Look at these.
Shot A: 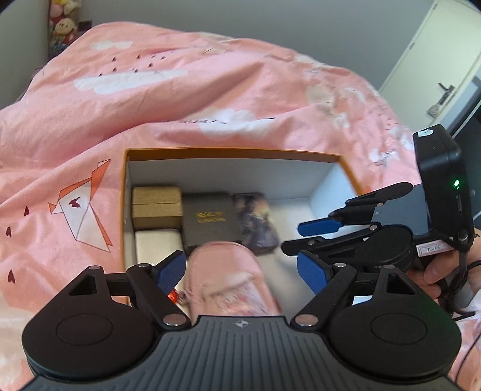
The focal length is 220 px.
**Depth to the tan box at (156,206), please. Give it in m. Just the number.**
0.240

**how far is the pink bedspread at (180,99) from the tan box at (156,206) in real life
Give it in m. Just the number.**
0.212

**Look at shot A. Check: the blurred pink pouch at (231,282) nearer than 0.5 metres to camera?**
yes

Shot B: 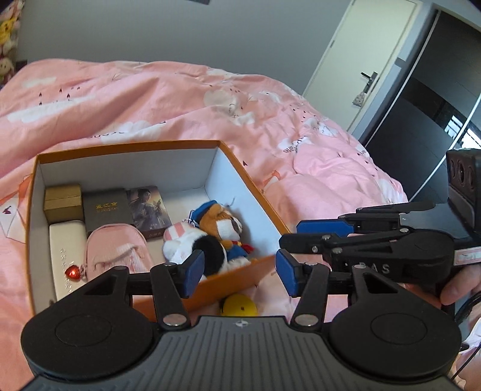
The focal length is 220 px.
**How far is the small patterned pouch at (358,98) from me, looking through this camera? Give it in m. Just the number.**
1.858

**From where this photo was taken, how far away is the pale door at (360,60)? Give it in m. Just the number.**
1.731

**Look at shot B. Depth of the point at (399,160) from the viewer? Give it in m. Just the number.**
1.687

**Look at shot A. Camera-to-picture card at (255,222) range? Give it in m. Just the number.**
0.312

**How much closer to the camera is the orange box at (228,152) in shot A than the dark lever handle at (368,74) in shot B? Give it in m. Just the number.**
1.458

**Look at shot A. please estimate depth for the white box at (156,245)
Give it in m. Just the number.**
0.244

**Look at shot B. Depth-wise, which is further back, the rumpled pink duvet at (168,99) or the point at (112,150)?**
rumpled pink duvet at (168,99)

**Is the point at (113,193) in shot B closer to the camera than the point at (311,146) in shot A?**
yes

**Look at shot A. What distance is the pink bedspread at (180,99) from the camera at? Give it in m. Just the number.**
0.349

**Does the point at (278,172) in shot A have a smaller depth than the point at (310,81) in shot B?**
yes

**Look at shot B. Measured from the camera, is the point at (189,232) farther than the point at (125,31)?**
no

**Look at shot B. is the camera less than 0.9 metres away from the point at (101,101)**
yes

